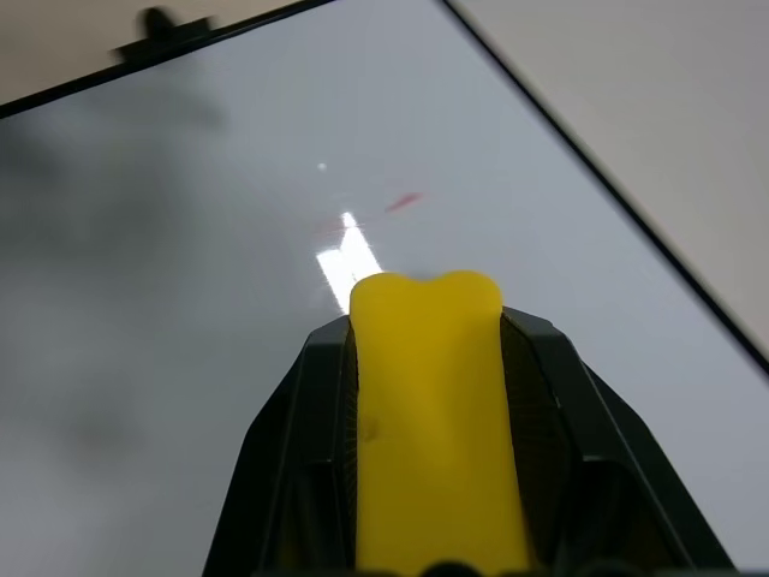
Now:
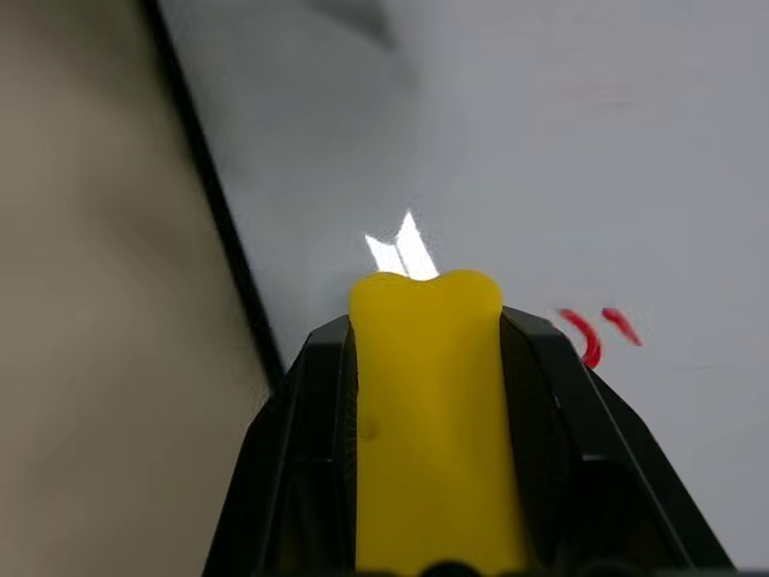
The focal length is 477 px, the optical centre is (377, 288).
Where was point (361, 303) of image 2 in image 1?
moved
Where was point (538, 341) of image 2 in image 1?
on the gripper
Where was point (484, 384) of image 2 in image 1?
moved
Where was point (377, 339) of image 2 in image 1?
moved
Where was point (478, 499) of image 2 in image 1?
moved
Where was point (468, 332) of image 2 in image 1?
moved
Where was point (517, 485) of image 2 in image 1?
on the gripper
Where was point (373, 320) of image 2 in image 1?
moved
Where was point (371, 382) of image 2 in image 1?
moved
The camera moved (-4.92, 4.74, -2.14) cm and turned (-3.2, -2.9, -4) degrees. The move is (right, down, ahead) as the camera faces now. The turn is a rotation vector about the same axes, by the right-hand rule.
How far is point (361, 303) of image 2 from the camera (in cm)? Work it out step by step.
In image 1: it moved, so can't triangulate
Depth: about 9.6 cm
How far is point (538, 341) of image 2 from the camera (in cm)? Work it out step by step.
In image 1: it moves with the camera, so can't triangulate
Depth: about 7.7 cm
